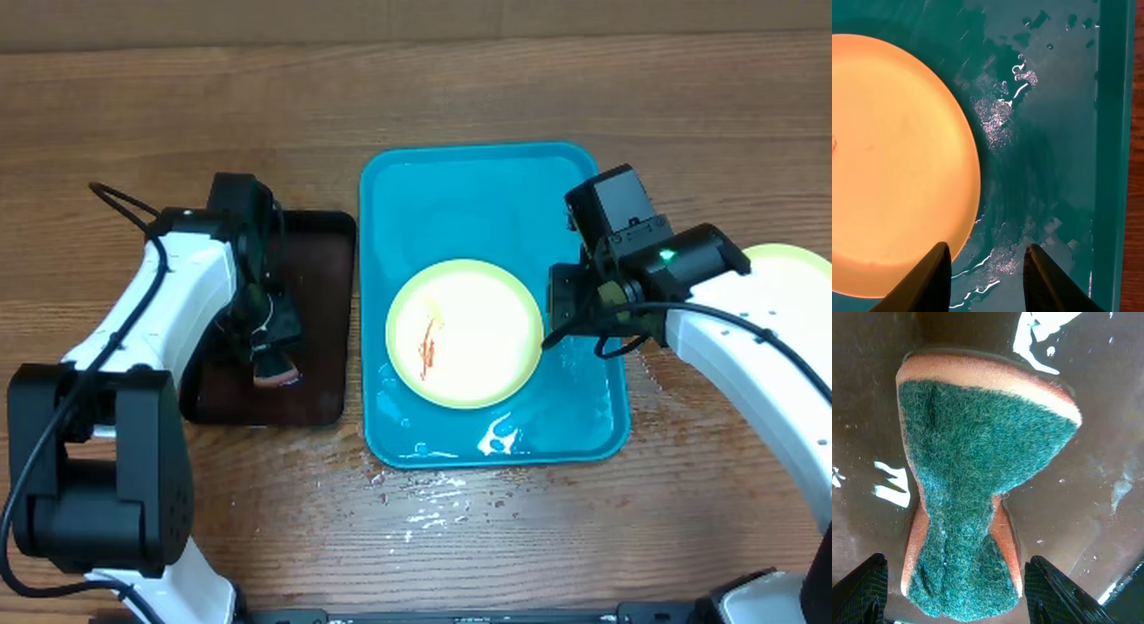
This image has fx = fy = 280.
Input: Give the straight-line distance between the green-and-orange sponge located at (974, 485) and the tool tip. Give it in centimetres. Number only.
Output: 3.0
